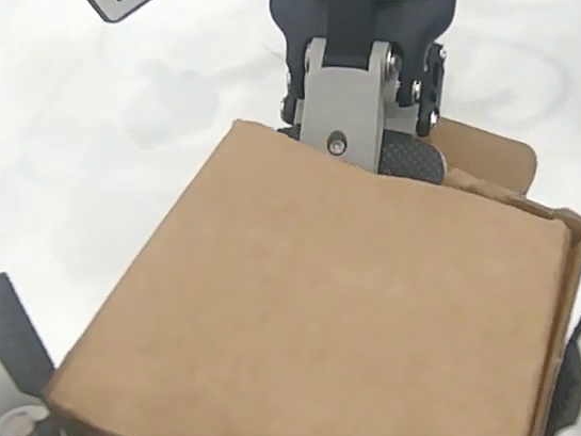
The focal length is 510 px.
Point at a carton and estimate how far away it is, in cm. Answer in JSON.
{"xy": [341, 344], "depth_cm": 9.3}
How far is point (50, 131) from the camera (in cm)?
23.7
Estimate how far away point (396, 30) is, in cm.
13.3
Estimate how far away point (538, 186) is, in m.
0.22
